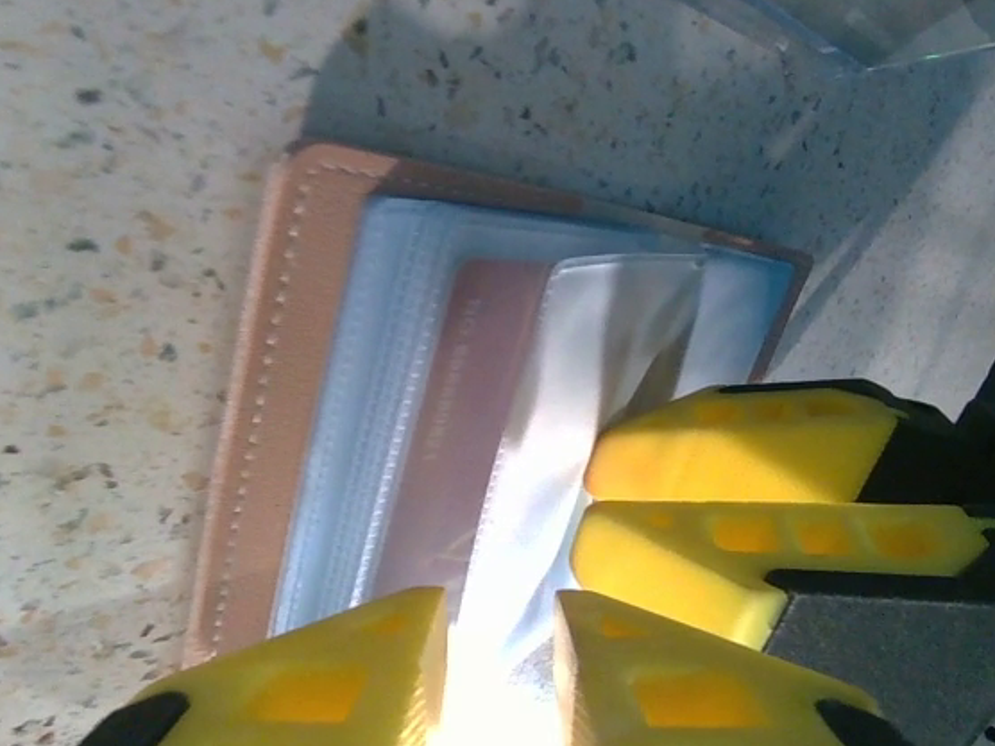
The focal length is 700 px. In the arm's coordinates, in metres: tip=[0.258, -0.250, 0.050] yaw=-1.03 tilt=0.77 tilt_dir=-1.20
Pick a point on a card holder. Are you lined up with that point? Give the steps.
Card holder: pixel (249, 408)
Going straight down, the gripper lands at: (359, 496)
Offset right in the image ≈ -0.013 m
Offset up in the image ≈ 0.022 m
Image right, in the arm's axes = (cos(yaw), sin(yaw)) = (cos(-1.03), sin(-1.03)) = (0.515, -0.857)
Image up, in the arm's axes = (-sin(yaw), cos(yaw)) = (0.857, 0.515)
Move = offset right · image right + offset up · image up = -0.013 · (0.515, -0.857) + 0.022 · (0.857, 0.515) = (0.012, 0.022) m
Target = tip + move = (0.258, -0.250) + (0.012, 0.022) = (0.270, -0.228) m
Length of the move = √(0.012² + 0.022²) = 0.025 m
Lined up (within 0.02 m)? 0.025 ≥ 0.02, so no
